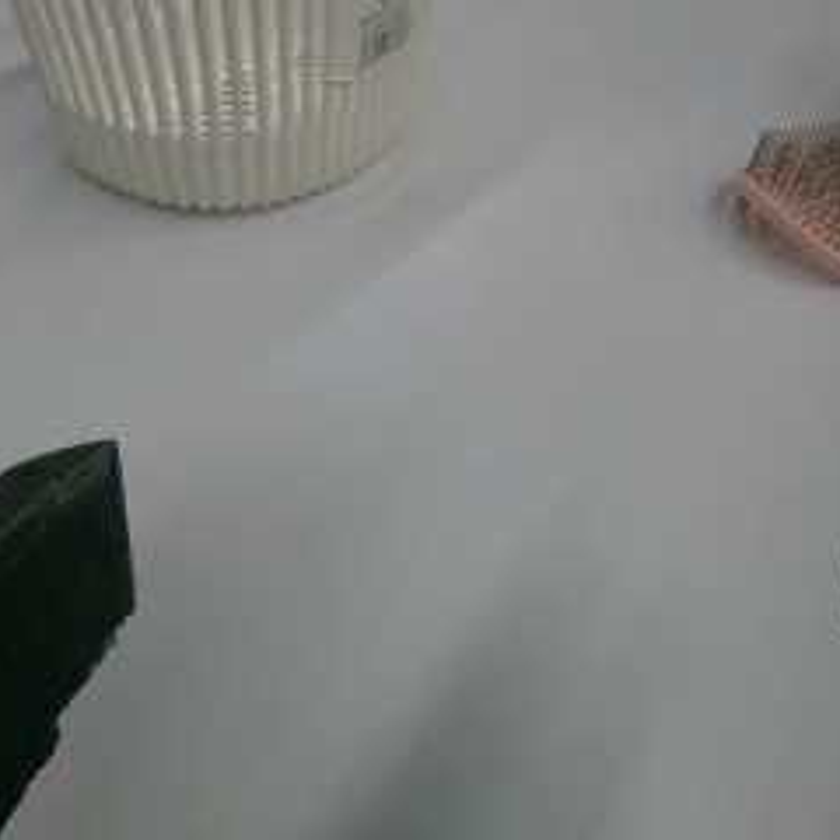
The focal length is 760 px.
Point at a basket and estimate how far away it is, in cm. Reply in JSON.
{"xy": [229, 103], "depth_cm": 23.8}
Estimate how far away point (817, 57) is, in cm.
41.1
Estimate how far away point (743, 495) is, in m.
0.221
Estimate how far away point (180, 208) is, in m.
0.274
